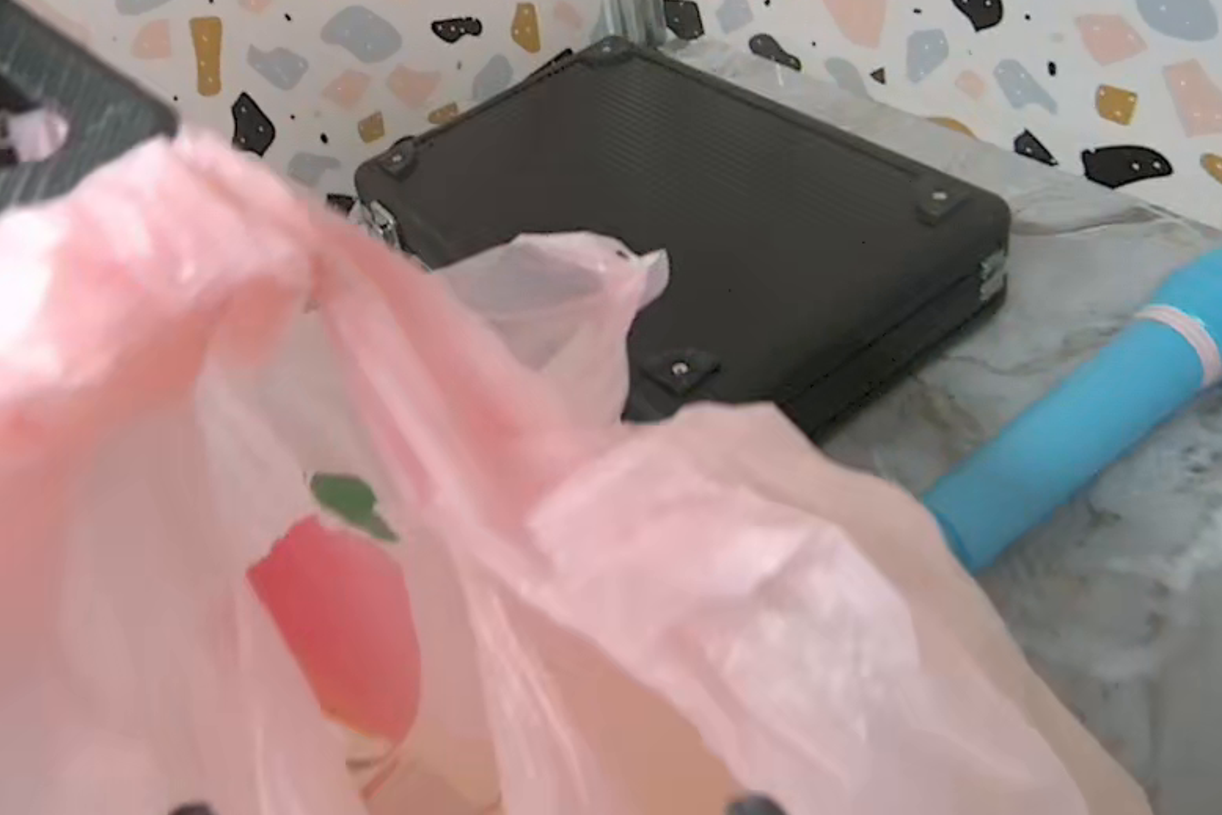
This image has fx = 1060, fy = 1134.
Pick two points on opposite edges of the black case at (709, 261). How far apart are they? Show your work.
Actual span ≈ 30.7 cm
Edges: (415, 137), (928, 353)
Apparent span = sqrt((928 - 415)^2 + (353 - 137)^2) = 557 px
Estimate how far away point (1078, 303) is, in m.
0.501
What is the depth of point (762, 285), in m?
0.467
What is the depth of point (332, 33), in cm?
73.6
